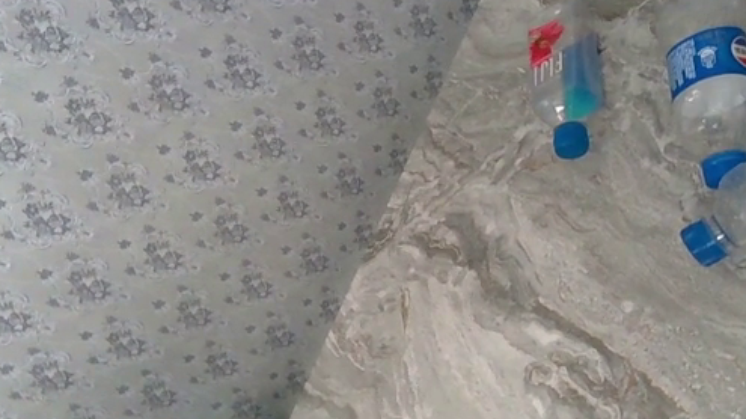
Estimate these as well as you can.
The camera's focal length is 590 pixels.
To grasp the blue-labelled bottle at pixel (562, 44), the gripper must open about 6.2 cm.
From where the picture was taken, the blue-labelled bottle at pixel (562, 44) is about 55.0 cm away.
